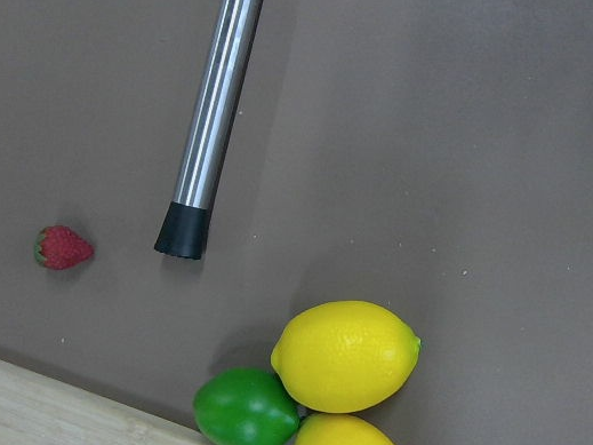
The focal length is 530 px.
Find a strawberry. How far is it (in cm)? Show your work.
Location: (61, 249)
Endpoints: (63, 225), (63, 269)
Apparent size = 269 - 225 = 44 px
True size ≈ 3.1 cm
Depth = focal length * true size / apparent size = 530 * 3.1 / 44 = 37.3 cm
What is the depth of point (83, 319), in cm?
39.6
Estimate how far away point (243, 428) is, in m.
0.33
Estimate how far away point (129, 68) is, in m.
0.39
